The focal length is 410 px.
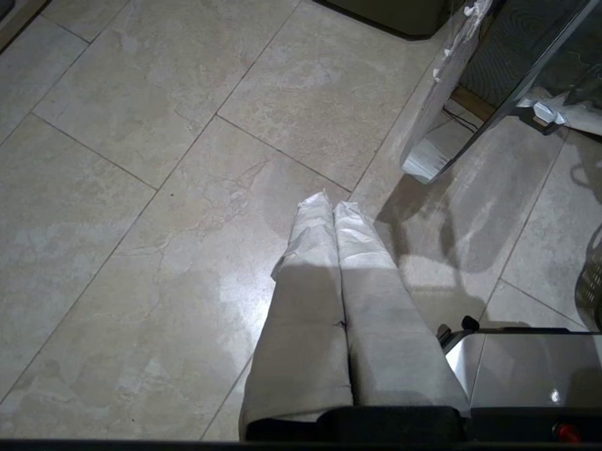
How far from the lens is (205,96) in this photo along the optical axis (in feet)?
2.923

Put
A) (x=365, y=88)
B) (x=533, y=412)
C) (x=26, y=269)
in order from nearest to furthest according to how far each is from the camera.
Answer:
(x=533, y=412) → (x=26, y=269) → (x=365, y=88)

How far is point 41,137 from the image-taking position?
84.5 cm

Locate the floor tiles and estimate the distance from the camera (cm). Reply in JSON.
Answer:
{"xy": [81, 187], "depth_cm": 82.3}

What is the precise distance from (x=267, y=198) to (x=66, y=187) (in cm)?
41.1

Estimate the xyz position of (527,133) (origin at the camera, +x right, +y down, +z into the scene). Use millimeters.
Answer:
(494, -203, 899)

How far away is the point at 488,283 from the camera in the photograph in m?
0.806

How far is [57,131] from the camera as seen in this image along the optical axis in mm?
851

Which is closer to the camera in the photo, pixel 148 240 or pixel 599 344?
pixel 599 344

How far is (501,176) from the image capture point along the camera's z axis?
866mm

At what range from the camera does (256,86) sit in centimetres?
90.4

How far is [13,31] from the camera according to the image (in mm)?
878

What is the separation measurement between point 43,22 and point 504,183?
1.080 metres

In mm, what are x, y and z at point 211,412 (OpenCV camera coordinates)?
(-163, 339, 728)

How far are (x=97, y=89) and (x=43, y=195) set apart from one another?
10.12 inches

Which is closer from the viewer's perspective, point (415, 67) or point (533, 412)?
point (533, 412)

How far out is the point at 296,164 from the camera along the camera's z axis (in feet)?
2.816

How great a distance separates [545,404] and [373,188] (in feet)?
1.581
